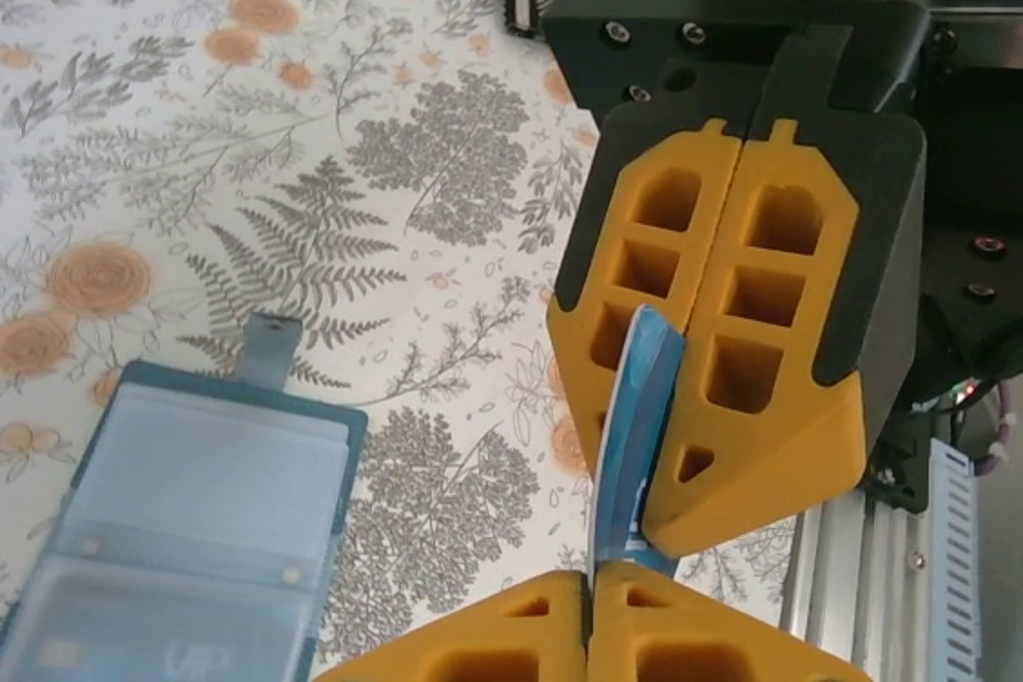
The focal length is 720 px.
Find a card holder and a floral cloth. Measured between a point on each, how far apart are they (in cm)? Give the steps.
Card holder: at (173, 574), depth ≈ 26.8 cm
Floral cloth: at (418, 175), depth ≈ 42.7 cm
Difference across the image ≈ 19.6 cm
Depth difference = 42.7 − 26.8 = 15.9 cm
Distance = √(difference across the image² + depth difference²) = √(19.6² + 15.9²) = 25.2 cm
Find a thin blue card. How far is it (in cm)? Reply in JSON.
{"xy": [632, 392], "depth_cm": 9.6}
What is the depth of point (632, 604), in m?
0.082
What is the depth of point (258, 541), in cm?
28.6
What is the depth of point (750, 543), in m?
0.387
